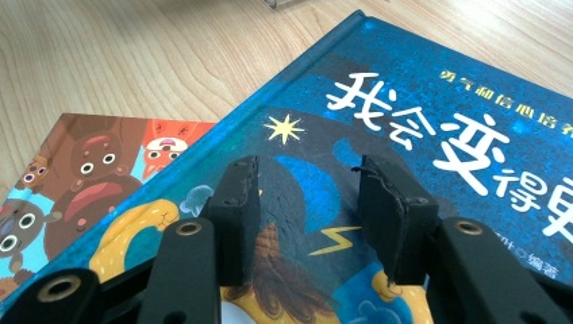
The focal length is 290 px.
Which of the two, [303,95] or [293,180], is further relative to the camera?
[303,95]

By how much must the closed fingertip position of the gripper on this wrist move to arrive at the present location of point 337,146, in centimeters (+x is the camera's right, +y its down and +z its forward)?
(1.3, -1.3, 1.3)

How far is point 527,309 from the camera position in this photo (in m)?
0.04

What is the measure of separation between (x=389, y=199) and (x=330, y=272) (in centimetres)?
4.0

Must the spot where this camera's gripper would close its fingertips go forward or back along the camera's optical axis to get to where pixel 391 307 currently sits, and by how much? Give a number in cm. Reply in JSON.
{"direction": "back", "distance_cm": 2.0}

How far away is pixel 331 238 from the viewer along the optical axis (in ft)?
0.34

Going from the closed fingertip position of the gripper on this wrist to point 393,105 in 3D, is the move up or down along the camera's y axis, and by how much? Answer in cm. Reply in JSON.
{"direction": "up", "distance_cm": 3.3}

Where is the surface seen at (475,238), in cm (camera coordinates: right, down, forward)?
(3.9, 1.6, 6.1)

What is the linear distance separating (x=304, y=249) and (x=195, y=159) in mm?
58

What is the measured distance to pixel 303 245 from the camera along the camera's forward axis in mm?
103

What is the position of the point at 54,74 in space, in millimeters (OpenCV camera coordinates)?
(-155, -58, 195)

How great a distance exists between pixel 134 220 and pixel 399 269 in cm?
9.3

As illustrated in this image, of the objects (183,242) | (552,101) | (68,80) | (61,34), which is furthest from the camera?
(61,34)

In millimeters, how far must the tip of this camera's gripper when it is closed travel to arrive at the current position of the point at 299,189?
6

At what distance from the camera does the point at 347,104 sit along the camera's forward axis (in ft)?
0.45

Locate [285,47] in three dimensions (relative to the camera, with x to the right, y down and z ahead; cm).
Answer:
(0.0, -8.0, 20.5)

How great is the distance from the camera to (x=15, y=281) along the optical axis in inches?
4.18

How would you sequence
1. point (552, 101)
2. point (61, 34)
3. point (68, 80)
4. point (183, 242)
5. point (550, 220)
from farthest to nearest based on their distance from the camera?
point (61, 34)
point (68, 80)
point (552, 101)
point (550, 220)
point (183, 242)

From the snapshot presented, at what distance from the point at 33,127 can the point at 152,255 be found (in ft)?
0.44

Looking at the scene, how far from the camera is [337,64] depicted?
15.3 centimetres

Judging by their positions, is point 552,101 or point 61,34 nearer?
point 552,101

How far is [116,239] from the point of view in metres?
0.11

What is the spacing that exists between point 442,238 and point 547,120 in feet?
0.37

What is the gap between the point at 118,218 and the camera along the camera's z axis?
0.363 feet

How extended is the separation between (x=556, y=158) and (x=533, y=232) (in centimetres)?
3.9

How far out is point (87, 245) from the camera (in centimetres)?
10.6

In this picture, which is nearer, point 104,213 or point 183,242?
point 183,242
